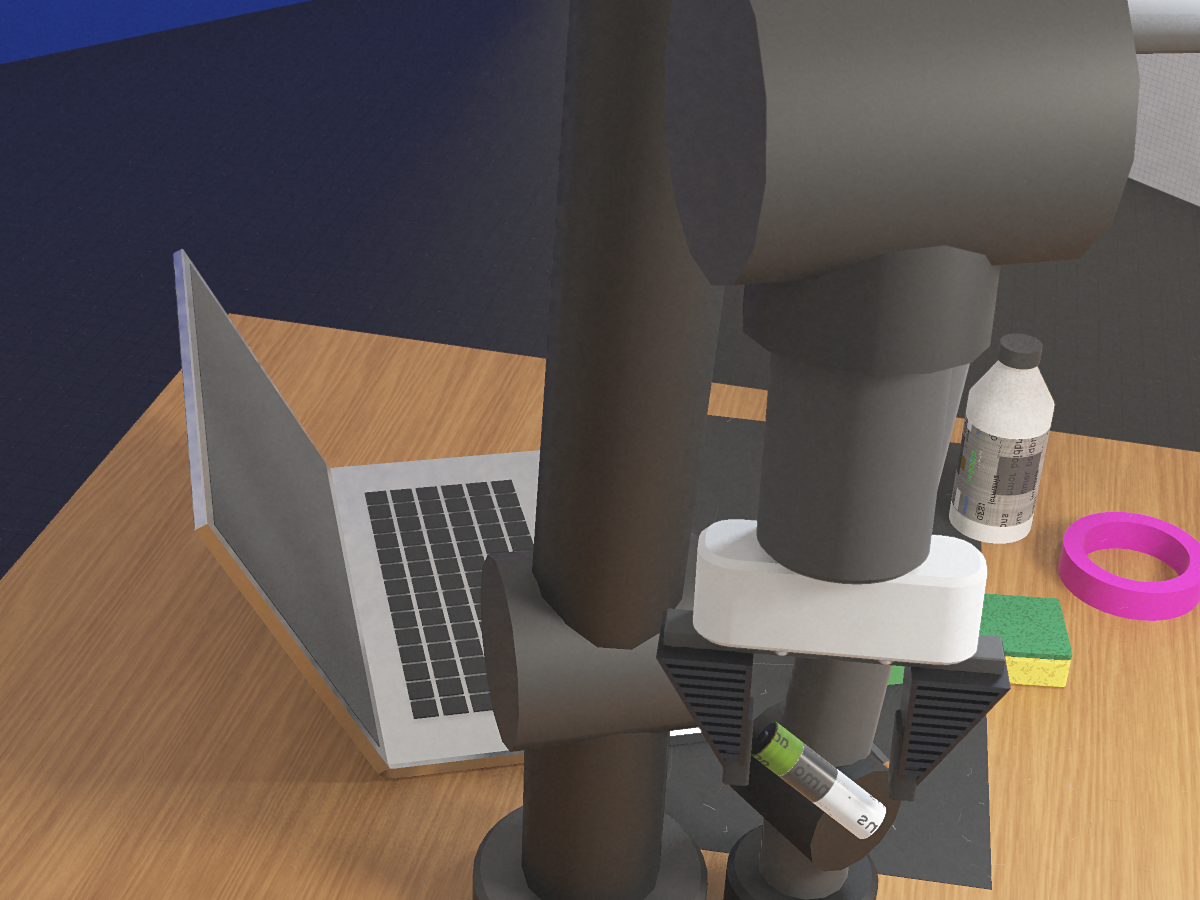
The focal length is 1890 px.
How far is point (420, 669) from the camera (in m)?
1.225
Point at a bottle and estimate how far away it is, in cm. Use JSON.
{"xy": [1003, 446], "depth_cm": 135.7}
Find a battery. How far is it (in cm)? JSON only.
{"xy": [818, 780], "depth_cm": 64.3}
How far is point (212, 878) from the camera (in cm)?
107.7
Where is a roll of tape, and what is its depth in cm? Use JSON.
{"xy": [1124, 590], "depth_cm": 131.6}
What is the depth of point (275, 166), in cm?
391.2
